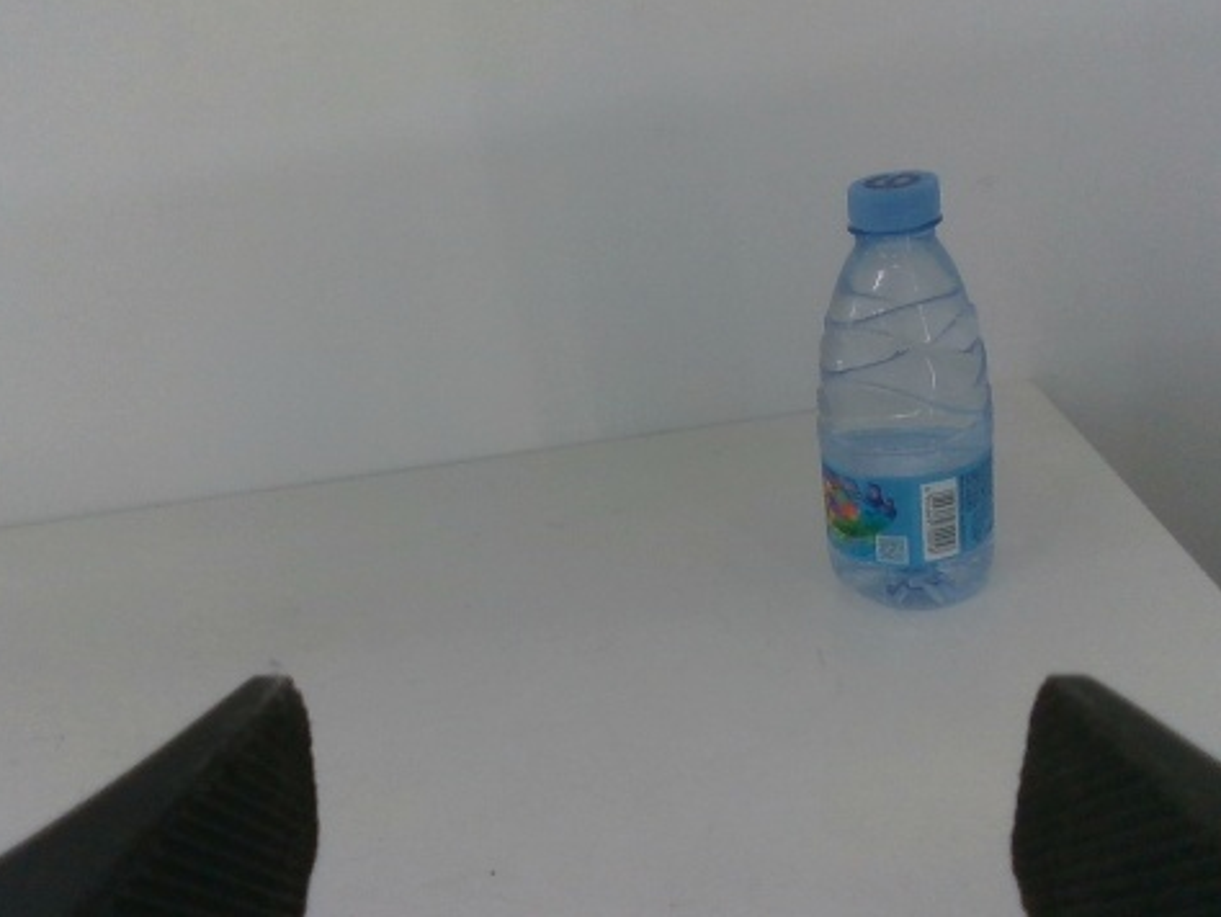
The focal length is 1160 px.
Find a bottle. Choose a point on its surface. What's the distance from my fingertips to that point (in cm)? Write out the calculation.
Where the fingertips would meet: pixel (669, 761), depth ≈ 11.9 cm
Bottle: pixel (905, 405), depth ≈ 41.6 cm
Forward = object depth − fingertip depth = 41.6 − 11.9 = 29.7 cm
Right of the fingertips ≈ 10.0 cm
Down from the fingertips ≈ -4.8 cm
Total distance = √(forward² + right² + down²) = √(29.7² + 10.0² + (-4.8)²) = 31.7 cm
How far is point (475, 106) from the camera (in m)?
0.57
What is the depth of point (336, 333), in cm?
62.7
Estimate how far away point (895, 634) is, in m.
0.45
